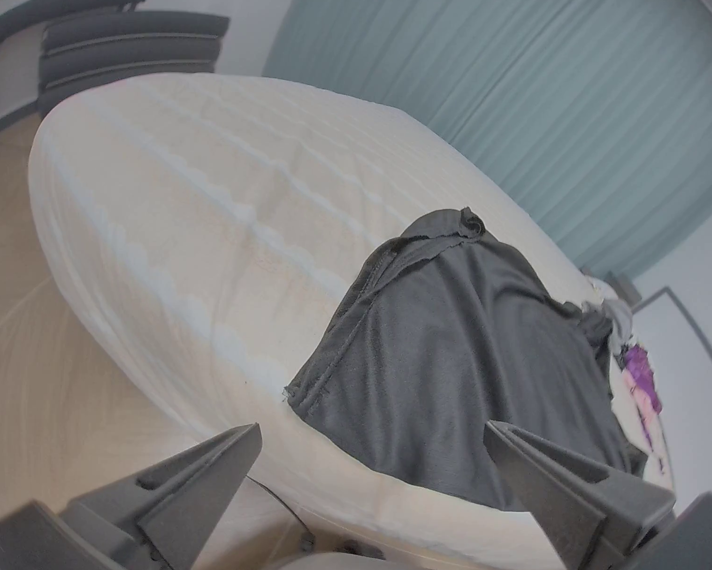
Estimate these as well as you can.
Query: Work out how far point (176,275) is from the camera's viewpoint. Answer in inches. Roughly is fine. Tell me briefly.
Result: Looks like 5 in.
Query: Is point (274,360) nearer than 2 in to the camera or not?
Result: no
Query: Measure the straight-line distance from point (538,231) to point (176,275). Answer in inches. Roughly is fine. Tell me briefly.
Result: It comes to 50 in.
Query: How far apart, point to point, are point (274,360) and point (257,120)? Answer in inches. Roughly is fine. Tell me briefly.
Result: Around 12 in, point to point.
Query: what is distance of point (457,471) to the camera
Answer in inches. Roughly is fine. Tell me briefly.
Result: Maybe 4 in.
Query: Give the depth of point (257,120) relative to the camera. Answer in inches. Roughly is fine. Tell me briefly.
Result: Looks like 11 in.
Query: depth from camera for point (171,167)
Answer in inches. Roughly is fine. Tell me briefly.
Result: It's about 7 in away.
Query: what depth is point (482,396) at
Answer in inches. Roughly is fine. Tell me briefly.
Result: 6 in from the camera.
